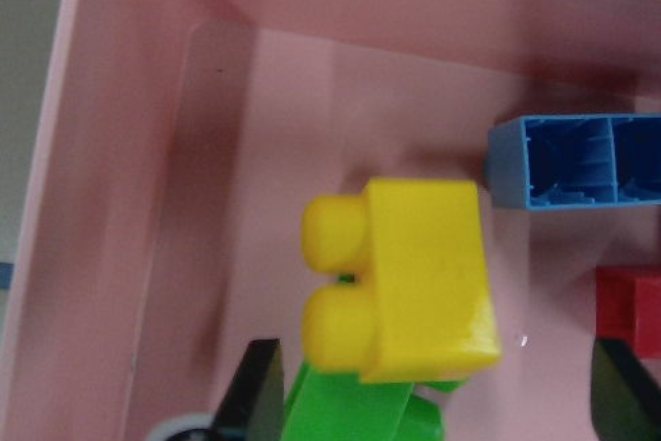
How far apart sideways are the gripper tips and the block at 412,319, and in what direction in cm? Return JSON. Count right as positive.
=> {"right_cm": -0.7}
How far away does the block at 412,319 sit from the point where this was shot in cm? Return JSON.
=> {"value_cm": 19.2}
